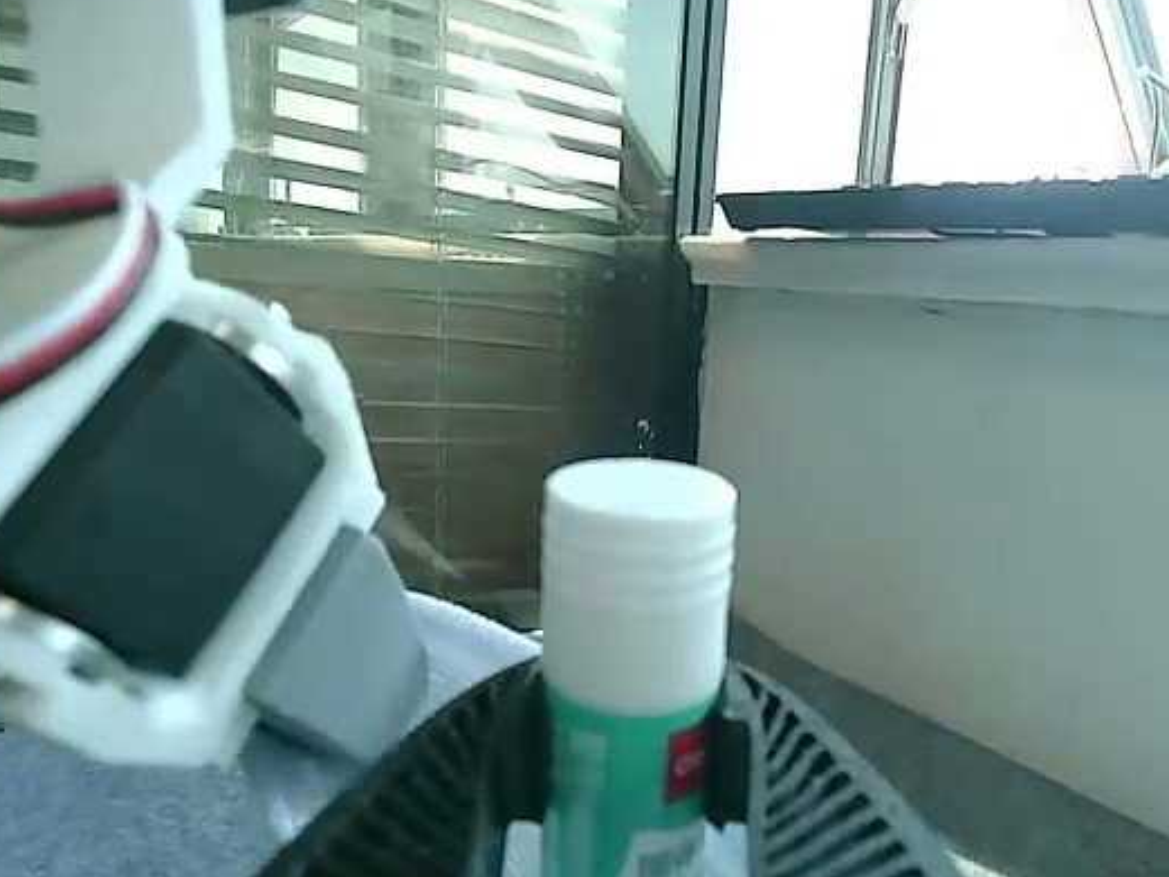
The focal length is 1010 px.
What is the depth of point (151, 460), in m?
0.11
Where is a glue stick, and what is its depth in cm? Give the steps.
Location: (633, 750)
Edge pixels: (550, 748), (704, 751)
Size in the image = sqrt((704 - 550)^2 + (751 - 748)^2) = 154 px
True size ≈ 1.8 cm
Distance from the camera = focal length * true size / size in the image = 1010 * 1.8 / 154 = 11.8 cm
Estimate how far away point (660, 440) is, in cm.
77.9
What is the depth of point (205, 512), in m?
0.12
